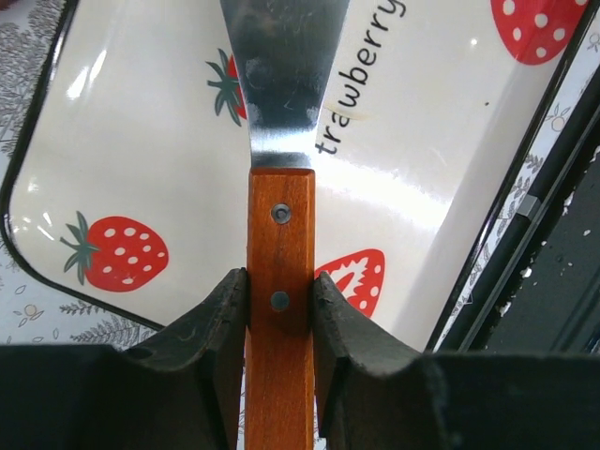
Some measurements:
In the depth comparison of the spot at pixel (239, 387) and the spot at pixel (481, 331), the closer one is the spot at pixel (239, 387).
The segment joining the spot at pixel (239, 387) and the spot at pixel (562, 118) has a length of 0.246 meters.
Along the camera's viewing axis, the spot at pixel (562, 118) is 0.246 meters out.
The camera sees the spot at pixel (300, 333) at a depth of 0.137 meters.
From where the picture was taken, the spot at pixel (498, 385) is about 0.033 meters away.
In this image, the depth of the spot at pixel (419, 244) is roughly 0.247 meters.
